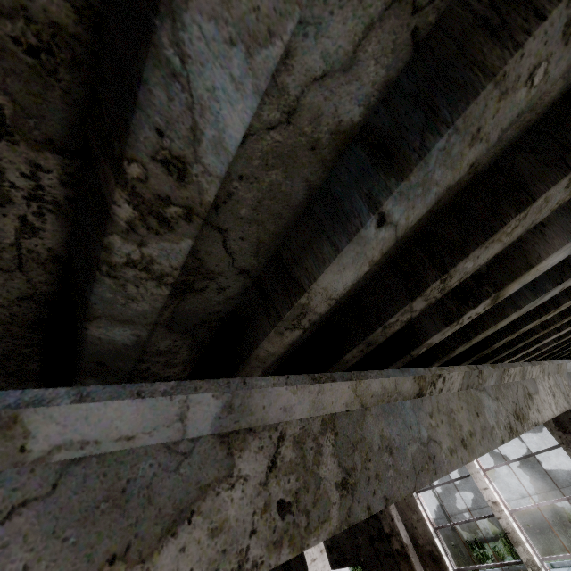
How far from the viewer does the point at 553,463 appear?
495 inches

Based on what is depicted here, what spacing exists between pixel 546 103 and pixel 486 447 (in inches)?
61.5

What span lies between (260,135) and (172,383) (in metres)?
0.59

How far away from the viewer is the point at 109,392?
1.89ft

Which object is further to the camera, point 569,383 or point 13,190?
point 569,383

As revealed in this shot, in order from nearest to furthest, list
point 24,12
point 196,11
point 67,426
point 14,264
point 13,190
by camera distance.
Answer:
1. point 196,11
2. point 24,12
3. point 67,426
4. point 13,190
5. point 14,264

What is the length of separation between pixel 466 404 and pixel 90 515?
5.46 ft

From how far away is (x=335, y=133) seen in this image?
26.8 inches

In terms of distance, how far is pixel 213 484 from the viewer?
0.67 meters

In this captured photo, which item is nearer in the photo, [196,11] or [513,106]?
[196,11]

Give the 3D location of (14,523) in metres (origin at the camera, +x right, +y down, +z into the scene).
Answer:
(-0.45, 0.39, 0.47)

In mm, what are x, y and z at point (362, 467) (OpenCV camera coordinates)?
(258, 609, 954)

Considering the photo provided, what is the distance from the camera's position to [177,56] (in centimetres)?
36

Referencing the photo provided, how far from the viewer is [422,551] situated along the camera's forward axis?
7.15 meters

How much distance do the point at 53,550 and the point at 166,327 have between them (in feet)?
2.08

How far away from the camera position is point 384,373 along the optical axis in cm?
113

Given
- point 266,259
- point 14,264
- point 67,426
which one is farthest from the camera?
point 266,259

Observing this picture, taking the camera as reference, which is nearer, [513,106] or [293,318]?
[513,106]

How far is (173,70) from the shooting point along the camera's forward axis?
0.37 meters

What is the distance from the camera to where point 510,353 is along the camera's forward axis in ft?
9.66

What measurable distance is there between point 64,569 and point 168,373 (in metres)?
0.83

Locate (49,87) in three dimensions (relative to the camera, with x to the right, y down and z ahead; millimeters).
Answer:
(-387, -324, 469)

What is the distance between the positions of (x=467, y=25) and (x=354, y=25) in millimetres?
213
